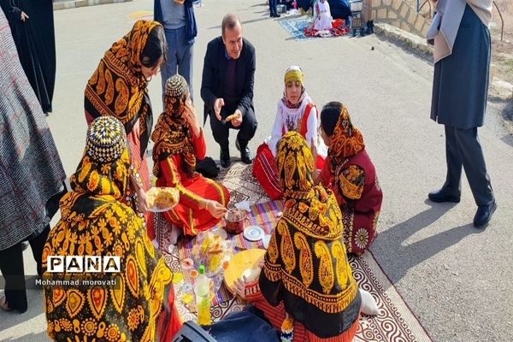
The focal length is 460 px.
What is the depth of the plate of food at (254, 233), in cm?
385.7
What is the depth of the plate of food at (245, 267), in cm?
331.8
